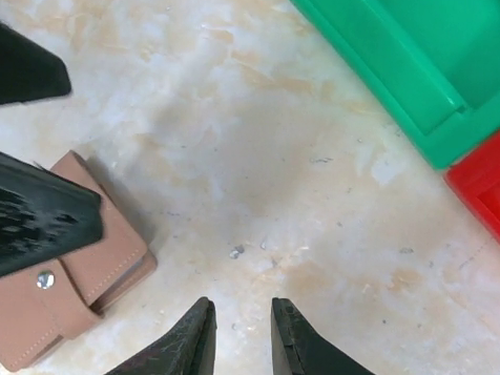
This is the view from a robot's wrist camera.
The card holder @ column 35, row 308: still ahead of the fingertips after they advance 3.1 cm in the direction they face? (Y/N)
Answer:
Y
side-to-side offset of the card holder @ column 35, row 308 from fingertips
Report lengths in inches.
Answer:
Approximately 4.5 in to the left.
